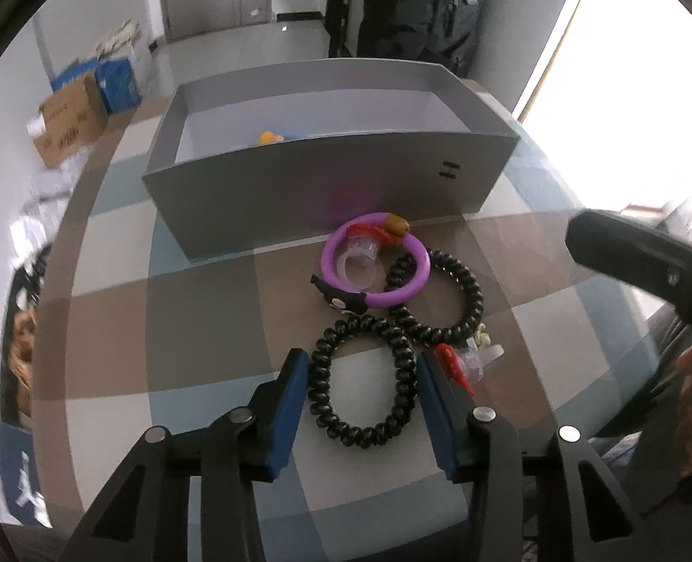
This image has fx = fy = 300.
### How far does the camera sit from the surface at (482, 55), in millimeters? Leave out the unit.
368

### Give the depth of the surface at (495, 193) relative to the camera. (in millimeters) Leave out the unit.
190

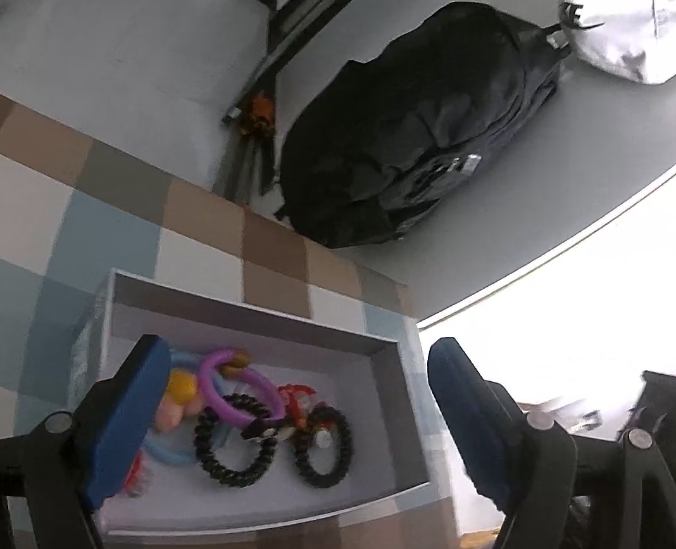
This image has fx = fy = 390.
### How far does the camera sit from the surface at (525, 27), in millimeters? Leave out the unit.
421

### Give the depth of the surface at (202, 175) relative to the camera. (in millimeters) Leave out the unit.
895

